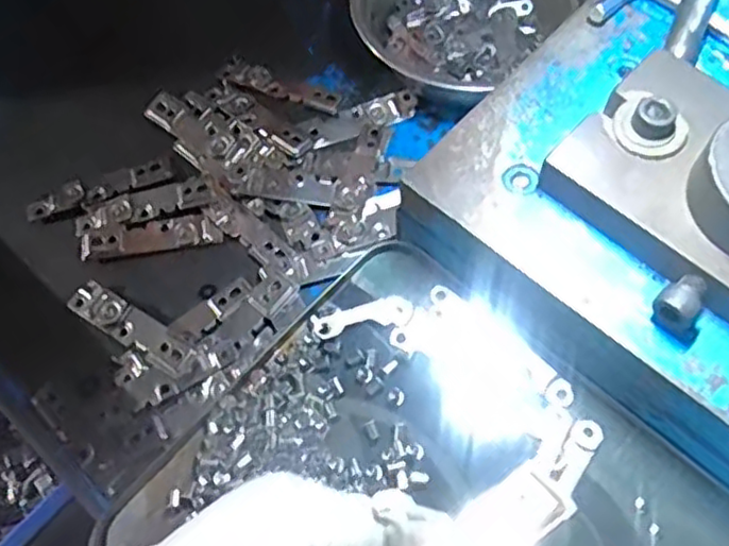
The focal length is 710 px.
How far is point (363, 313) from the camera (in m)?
0.325
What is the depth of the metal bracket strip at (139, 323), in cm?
38.9
